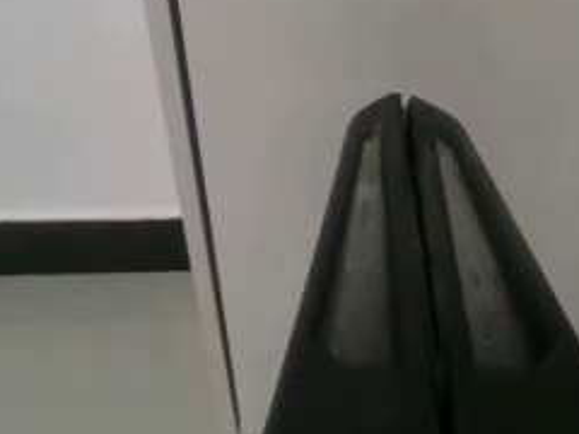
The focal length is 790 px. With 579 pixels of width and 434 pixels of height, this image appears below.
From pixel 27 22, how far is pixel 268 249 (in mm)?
374

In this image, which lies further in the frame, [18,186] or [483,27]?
[18,186]

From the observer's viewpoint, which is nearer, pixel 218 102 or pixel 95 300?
pixel 218 102

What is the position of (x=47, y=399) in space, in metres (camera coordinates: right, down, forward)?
(-0.232, 0.173, 0.783)

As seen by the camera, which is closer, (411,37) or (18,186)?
(411,37)

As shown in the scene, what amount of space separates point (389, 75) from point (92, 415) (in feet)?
1.79

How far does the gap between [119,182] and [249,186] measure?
0.44 metres

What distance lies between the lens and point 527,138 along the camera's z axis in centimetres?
36.9

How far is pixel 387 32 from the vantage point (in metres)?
0.32

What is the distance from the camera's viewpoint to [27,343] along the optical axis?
0.82 metres

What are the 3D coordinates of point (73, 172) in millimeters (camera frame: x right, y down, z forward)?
(-213, -45, 789)

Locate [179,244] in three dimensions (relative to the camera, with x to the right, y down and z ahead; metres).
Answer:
(-0.116, 0.028, 0.846)

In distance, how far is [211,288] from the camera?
0.43m

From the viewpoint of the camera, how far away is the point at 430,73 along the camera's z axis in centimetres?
34.0

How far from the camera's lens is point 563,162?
1.251 feet

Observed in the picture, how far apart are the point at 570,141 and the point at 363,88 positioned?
0.11m

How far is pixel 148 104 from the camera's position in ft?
2.37

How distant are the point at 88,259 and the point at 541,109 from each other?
0.61 m

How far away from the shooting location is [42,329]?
2.732 ft

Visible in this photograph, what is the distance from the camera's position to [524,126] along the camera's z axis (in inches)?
14.32

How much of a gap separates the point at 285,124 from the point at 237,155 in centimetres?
2.9
